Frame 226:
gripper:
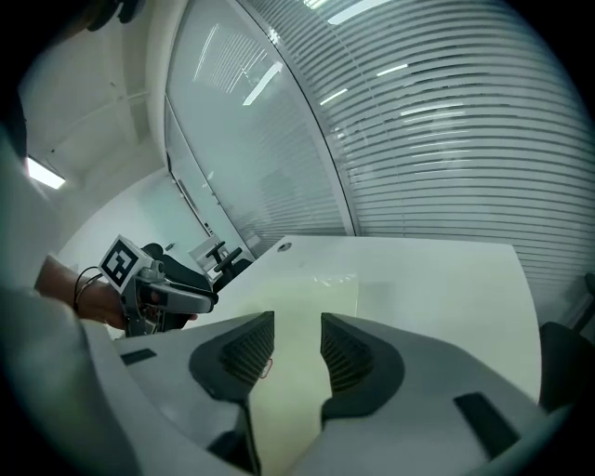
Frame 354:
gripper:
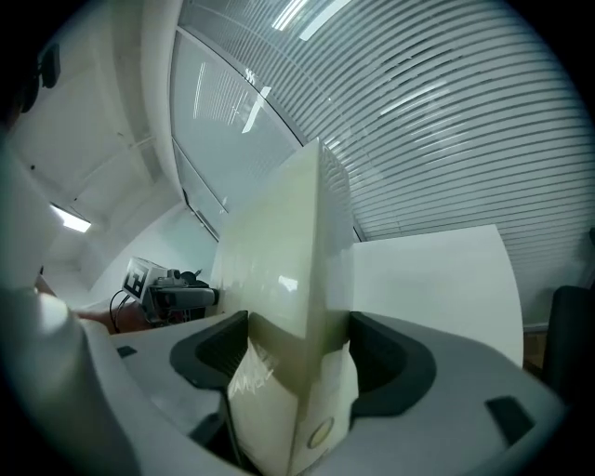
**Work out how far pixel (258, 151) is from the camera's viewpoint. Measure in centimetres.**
55.8 cm.

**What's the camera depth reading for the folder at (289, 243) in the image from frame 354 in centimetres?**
10.1 cm.

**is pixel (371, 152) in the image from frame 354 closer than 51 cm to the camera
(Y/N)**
Y.

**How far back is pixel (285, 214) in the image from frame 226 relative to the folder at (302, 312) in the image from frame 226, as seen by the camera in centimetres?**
39.4 cm.

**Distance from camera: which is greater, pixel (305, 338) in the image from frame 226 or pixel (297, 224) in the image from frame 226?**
Pixel (297, 224) in the image from frame 226.

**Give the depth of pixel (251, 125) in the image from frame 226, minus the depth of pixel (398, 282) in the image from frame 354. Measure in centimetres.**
18.4 cm.

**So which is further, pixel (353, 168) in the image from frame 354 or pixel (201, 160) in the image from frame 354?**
Pixel (201, 160) in the image from frame 354.

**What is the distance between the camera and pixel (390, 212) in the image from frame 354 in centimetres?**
40.8 cm.

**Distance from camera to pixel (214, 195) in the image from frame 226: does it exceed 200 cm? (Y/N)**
N.

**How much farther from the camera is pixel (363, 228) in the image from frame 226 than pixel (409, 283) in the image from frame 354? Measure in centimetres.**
20.3 cm.

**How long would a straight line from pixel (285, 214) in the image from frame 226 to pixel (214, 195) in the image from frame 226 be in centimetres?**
80.7 cm.

